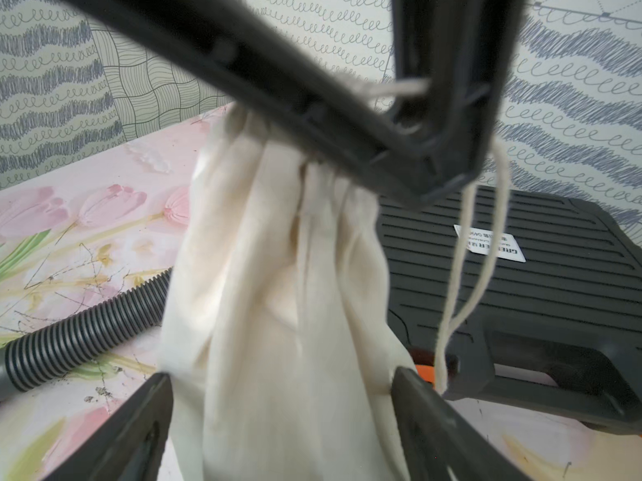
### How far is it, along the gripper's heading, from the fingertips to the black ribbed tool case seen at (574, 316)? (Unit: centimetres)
The black ribbed tool case seen at (574, 316) is 14 cm ahead.

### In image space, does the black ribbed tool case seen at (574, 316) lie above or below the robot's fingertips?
The black ribbed tool case seen at (574, 316) appears above the robot's fingertips in the picture.

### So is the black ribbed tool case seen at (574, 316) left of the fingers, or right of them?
It's right for the black ribbed tool case seen at (574, 316).

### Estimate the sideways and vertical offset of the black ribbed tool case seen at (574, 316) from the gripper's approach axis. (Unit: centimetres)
To line the gripper up with the black ribbed tool case seen at (574, 316) in its own frame, it should move 28 cm to the right and 10 cm down.

